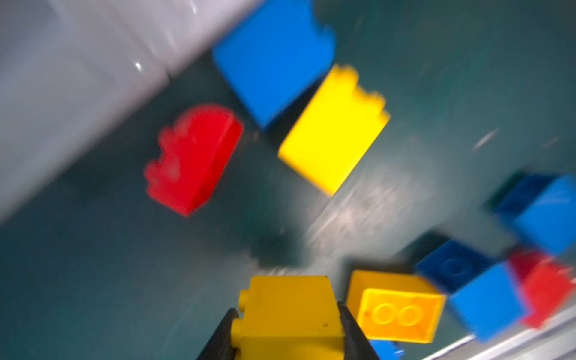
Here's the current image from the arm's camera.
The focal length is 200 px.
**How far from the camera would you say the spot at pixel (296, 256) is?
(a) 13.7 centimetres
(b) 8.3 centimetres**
a

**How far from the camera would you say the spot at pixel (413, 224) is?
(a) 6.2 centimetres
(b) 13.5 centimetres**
b

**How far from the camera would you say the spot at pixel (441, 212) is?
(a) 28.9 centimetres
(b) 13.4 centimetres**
b

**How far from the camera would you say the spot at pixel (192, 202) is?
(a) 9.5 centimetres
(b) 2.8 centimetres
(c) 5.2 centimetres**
a

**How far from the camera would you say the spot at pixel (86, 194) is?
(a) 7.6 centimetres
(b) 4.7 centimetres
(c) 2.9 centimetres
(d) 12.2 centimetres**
d

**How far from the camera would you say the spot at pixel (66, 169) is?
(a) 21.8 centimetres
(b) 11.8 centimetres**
b

